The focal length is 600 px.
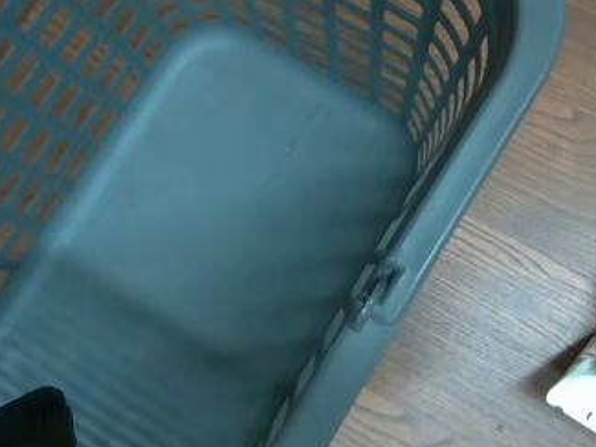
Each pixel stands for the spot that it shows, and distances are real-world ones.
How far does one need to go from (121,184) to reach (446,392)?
12.21 inches

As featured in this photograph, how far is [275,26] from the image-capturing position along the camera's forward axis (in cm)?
46.5

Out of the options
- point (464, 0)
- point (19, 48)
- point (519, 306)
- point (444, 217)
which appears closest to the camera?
point (444, 217)

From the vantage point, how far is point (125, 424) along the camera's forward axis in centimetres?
48.2

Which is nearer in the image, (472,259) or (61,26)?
(61,26)

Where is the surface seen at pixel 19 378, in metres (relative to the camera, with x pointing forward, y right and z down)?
(0.496, -0.214, 0.120)

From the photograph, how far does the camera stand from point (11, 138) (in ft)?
1.39

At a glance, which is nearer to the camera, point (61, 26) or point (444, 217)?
point (444, 217)

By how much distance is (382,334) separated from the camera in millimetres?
207

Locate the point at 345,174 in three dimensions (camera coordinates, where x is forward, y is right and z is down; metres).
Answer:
(0.482, 0.040, -0.039)

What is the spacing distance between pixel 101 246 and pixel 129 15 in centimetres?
18.2

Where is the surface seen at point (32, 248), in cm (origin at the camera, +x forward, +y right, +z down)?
(49.6, -20.5, 1.9)

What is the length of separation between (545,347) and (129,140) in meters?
0.38

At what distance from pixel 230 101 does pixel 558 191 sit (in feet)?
0.92

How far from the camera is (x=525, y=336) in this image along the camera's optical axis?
45.3 cm

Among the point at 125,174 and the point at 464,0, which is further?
the point at 125,174

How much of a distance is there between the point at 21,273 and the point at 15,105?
14.8cm

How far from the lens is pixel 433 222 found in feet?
0.65

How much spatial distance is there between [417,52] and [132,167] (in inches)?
10.39

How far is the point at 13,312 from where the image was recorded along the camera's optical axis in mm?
502

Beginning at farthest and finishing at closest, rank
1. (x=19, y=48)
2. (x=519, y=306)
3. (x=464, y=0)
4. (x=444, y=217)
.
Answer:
(x=519, y=306)
(x=19, y=48)
(x=464, y=0)
(x=444, y=217)

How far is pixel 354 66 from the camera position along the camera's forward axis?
1.454ft

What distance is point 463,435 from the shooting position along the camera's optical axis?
45.1cm
